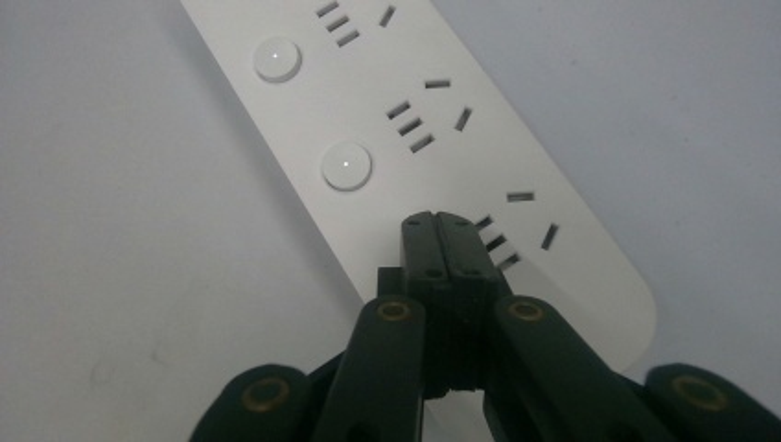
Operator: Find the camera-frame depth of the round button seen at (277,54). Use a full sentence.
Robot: Looking through the camera, the round button seen at (277,54) is about 12 centimeters away.
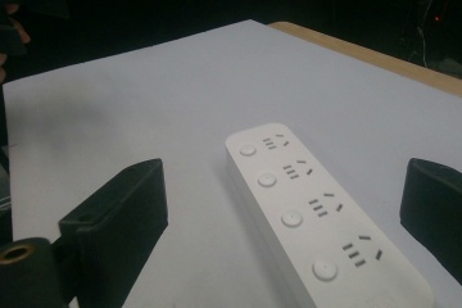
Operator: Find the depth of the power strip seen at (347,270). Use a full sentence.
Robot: Looking through the camera, the power strip seen at (347,270) is about 17 centimeters away.
